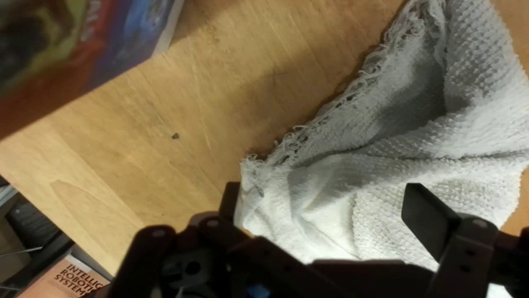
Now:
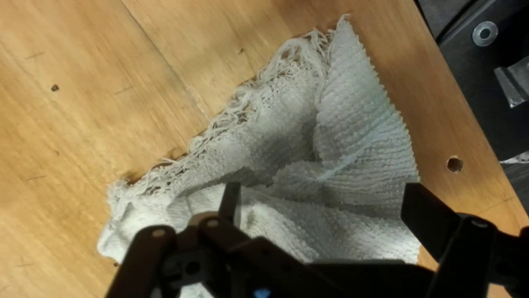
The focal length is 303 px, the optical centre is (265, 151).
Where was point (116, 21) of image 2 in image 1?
out of view
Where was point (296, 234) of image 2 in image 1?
out of view
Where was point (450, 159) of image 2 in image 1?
out of view
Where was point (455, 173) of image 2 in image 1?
out of view
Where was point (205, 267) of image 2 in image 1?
on the gripper
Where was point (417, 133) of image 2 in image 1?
out of view
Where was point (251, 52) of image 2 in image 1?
out of view
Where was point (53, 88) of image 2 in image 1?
out of view
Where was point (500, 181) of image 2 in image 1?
out of view
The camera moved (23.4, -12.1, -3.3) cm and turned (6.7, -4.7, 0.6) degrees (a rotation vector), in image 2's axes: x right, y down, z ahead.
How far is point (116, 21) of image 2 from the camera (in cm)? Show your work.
Match in image 1: out of view, so can't triangulate
Estimated depth ≈ 18.8 cm
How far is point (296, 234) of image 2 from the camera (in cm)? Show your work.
Match in image 1: out of view, so can't triangulate
Estimated depth ≈ 17.8 cm
